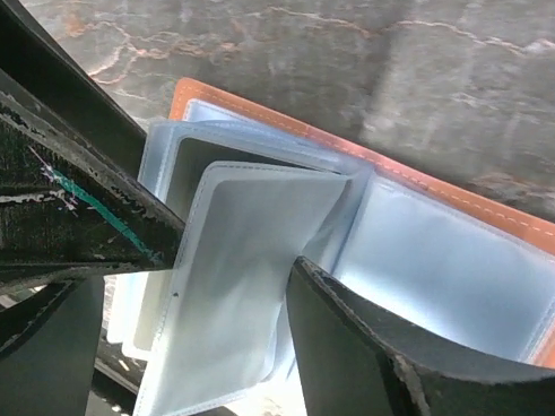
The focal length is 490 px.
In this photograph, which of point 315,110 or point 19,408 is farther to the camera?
point 315,110

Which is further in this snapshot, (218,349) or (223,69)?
(223,69)

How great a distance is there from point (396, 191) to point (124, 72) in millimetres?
126

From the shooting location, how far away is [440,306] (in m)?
0.168

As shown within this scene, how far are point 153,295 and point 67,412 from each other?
0.123 feet

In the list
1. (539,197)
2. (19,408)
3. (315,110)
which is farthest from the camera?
(315,110)

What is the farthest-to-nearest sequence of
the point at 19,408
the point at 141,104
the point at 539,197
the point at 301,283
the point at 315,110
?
the point at 141,104 → the point at 315,110 → the point at 539,197 → the point at 301,283 → the point at 19,408

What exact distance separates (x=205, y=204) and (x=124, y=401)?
16.1 cm

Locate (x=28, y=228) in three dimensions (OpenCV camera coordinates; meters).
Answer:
(-0.056, 0.005, 0.103)

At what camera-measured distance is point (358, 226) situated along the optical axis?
0.175 metres

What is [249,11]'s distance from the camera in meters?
0.184

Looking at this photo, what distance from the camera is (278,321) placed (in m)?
0.166

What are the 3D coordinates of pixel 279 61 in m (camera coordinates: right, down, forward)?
(0.000, -0.054, 0.181)

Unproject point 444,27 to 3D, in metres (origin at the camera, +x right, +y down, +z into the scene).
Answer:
(0.050, -0.055, 0.159)

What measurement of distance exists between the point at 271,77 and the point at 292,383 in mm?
117

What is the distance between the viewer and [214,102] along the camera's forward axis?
19.3cm

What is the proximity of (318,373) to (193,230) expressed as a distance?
4.4cm

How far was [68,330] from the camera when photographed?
10.1 centimetres

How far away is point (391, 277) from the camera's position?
0.567 feet

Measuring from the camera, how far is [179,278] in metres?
0.122

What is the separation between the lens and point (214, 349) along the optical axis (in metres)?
0.144

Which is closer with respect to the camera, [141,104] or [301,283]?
[301,283]

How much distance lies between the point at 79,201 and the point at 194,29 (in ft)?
0.377
